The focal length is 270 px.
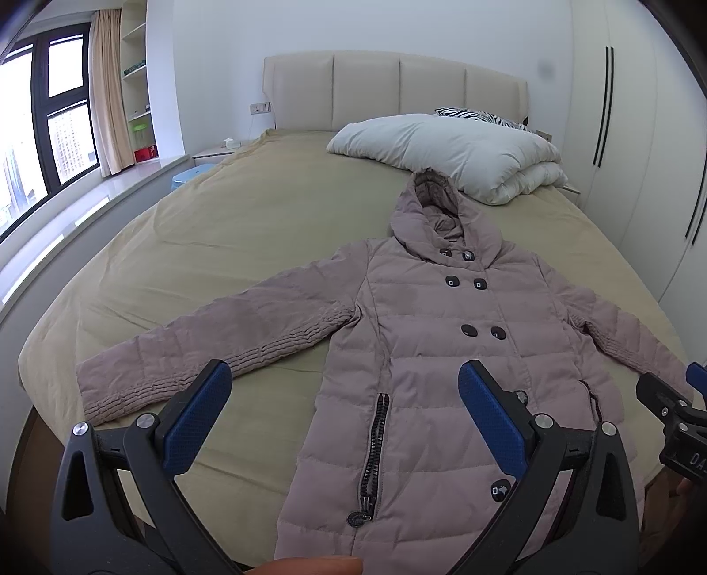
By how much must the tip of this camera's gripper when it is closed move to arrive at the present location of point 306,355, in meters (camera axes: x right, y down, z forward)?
(-0.056, 0.064, 0.249)

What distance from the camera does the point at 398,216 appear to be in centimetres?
62.5

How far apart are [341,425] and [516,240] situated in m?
0.64

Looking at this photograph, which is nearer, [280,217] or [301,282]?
[301,282]

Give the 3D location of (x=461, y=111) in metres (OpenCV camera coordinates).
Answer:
(0.505, -0.763, 0.940)

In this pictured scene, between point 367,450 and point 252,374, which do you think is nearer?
point 367,450

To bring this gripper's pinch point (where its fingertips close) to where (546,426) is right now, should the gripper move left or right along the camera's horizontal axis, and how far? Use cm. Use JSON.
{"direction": "right", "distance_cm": 6.2}

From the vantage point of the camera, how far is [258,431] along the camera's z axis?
28.7 centimetres

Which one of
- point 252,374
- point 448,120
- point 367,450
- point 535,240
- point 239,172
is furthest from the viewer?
point 239,172

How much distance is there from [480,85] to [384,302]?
6.136ft

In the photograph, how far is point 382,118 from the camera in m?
1.08

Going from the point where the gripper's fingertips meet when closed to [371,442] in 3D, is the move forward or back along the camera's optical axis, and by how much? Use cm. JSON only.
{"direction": "forward", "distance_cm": 13.3}

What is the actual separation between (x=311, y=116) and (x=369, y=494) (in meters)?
1.97

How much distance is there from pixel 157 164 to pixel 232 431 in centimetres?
217.2

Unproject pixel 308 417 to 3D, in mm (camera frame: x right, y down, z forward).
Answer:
(-46, 160, 306)

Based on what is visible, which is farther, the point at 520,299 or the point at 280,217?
the point at 280,217

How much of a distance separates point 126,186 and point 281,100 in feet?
4.01

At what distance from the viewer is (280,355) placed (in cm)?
36.7

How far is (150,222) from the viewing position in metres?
0.71

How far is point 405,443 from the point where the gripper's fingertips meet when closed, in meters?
0.19

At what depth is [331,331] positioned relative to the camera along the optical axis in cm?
39.3

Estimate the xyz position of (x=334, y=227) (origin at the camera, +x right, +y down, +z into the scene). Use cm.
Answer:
(-2.9, -14.3, 65.6)

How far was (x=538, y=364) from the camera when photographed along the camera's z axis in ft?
1.03

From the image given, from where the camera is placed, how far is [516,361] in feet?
1.06

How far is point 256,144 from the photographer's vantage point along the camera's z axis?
143.8cm

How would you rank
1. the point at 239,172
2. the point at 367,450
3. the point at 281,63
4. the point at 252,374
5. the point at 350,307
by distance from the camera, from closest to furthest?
the point at 367,450 < the point at 252,374 < the point at 350,307 < the point at 239,172 < the point at 281,63

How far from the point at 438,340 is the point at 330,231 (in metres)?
0.38
